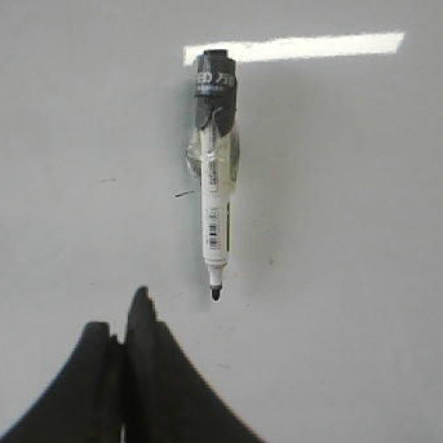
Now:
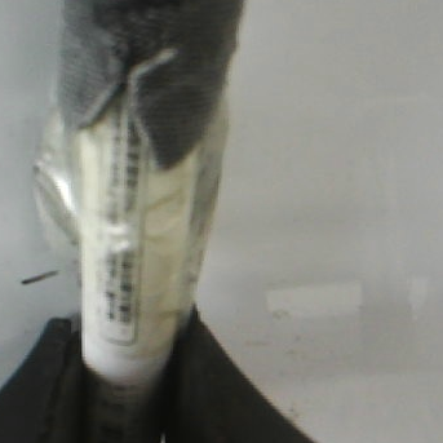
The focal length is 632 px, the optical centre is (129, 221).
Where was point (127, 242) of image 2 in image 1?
[213, 157]
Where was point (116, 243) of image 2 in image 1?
[211, 158]
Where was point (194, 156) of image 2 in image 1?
[229, 134]
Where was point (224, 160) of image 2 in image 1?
[241, 150]
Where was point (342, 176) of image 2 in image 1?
[281, 157]
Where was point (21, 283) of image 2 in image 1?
[175, 196]
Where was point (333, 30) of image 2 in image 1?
[272, 110]
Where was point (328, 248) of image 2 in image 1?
[279, 184]
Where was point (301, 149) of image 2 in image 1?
[266, 147]
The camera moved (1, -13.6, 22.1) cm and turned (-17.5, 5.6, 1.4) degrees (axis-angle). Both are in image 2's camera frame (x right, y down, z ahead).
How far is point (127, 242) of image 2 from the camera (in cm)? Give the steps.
Match in image 1: (213, 157)
Lens distortion: small
Without the rotation = (213, 157) rotated by (17.5, -5.6, -1.4) degrees = (150, -51)
Disparity in y = -51 - 242 = -293 px
Pixels from centre = -51 - 221 = -272 px
Depth = (focal length * move down - pixels from centre * move ahead) / disparity = (632 * (-13.6) - (-272) * 22.1) / (-293) = (-8595.2 - (-6011.2)) / (-293) = -2584 / (-293) = 8.8 cm
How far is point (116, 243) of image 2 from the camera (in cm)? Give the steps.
Match in image 1: (211, 158)
Lens distortion: small
Without the rotation = (211, 158) rotated by (17.5, -5.6, -1.4) degrees = (148, -50)
Disparity in y = -50 - 243 = -293 px
Pixels from centre = -50 - 221 = -271 px
Depth = (focal length * move down - pixels from centre * move ahead) / disparity = (632 * (-13.6) - (-271) * 22.1) / (-293) = (-8595.2 - (-5989.1)) / (-293) = -2606.1 / (-293) = 8.9 cm
